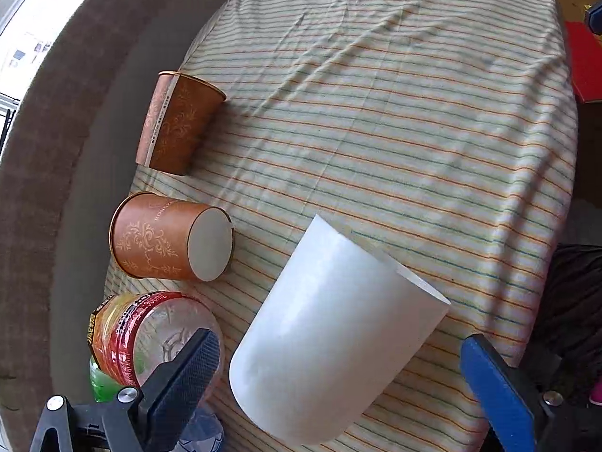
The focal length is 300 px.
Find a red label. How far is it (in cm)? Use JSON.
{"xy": [124, 340], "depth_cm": 13.5}
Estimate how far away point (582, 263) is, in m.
0.252
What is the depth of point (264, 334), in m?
0.113
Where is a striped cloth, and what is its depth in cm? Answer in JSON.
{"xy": [407, 115], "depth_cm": 17.4}
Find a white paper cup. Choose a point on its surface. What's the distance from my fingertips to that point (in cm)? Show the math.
Where the fingertips would meet: pixel (335, 329), depth: about 13.1 cm
White paper cup: pixel (335, 336), depth: about 10.0 cm
Ahead = object depth - fingertip depth = 10.0 - 13.1 = -3.1 cm
Right of the fingertips: about 0.0 cm
Down from the fingertips: about -0.6 cm
Distance = sqrt(ahead^2 + right^2 + down^2) = sqrt((-3.1)^2 + 0.0^2 + (-0.6)^2) = 3.2 cm
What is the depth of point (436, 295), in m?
0.142
